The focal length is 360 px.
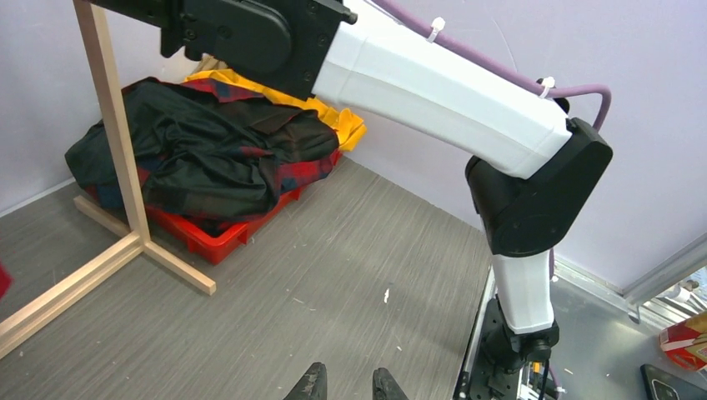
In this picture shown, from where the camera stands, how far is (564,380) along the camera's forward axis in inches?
21.59

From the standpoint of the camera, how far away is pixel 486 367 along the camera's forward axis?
50.3 centimetres

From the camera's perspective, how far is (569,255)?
2.500 feet

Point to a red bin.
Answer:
(208, 242)
